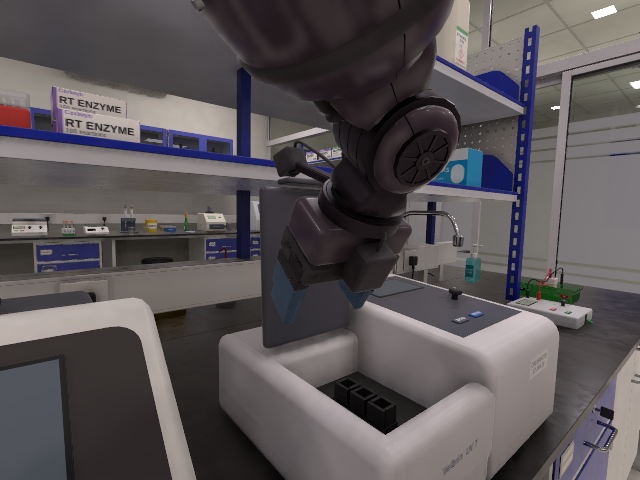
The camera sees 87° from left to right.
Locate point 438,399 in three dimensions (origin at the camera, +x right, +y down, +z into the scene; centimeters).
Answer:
(15.9, 21.5, 45.3)

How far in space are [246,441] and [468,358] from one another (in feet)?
1.105

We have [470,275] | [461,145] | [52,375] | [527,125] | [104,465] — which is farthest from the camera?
[470,275]

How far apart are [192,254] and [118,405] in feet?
13.838

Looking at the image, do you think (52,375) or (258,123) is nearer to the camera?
(52,375)

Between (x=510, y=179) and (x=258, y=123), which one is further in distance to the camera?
(x=258, y=123)

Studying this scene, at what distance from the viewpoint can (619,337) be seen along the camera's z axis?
95.9cm

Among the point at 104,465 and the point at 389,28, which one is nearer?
the point at 389,28

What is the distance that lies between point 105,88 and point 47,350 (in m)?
4.496

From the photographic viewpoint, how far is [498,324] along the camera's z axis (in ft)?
1.669

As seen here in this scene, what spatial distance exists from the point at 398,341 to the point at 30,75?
177.49 inches

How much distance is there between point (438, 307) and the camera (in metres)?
0.568

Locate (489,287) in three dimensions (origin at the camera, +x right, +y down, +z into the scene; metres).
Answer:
(0.792, 0.222, 1.576)

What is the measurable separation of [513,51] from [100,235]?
3.547 meters

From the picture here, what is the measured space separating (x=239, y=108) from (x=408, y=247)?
2.840ft

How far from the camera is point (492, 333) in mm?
472

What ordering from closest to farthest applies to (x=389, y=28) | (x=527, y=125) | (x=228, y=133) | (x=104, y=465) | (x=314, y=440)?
1. (x=389, y=28)
2. (x=104, y=465)
3. (x=314, y=440)
4. (x=527, y=125)
5. (x=228, y=133)

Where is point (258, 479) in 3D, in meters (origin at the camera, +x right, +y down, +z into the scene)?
(-0.078, 0.303, 0.426)

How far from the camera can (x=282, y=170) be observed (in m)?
0.328

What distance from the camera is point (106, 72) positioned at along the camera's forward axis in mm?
971

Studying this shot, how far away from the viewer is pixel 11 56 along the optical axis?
2.887 feet

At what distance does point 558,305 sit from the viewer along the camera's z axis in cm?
112.8

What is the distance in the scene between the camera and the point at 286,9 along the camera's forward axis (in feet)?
0.398
